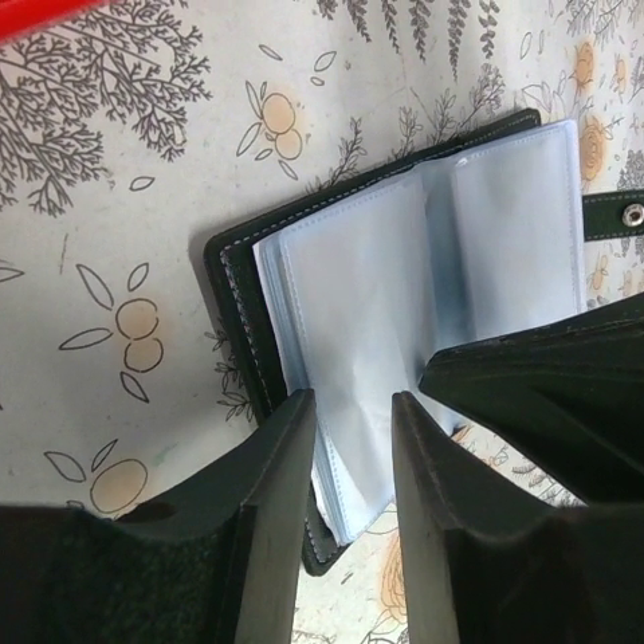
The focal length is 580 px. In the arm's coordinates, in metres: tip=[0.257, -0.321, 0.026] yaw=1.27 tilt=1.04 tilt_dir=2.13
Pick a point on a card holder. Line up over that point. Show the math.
Card holder: at (231, 262)
Spot straight below the gripper: (323, 392)
Error right in the image ≈ -0.028 m
Error up in the image ≈ 0.035 m
Image right, in the arm's axes = (cos(yaw), sin(yaw)) = (cos(1.27), sin(1.27)) = (0.296, 0.955)
Image up, in the arm's axes = (-sin(yaw), cos(yaw)) = (-0.955, 0.296)
Move = error right * image right + error up * image up = -0.028 * (0.296, 0.955) + 0.035 * (-0.955, 0.296) = (-0.042, -0.016) m
New position = tip + move = (0.257, -0.321) + (-0.042, -0.016) = (0.215, -0.337) m
Distance to move = sqrt((-0.042)^2 + (-0.016)^2) = 0.045 m
Lined up before moving (within 0.02 m)? 0.045 >= 0.02, so no
